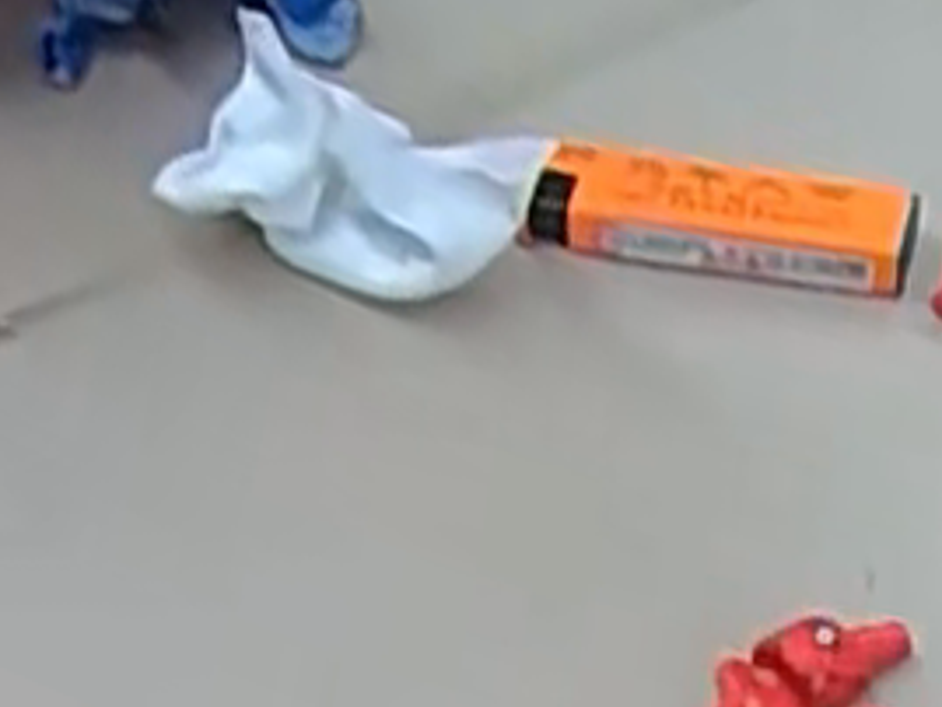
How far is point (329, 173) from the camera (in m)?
0.464
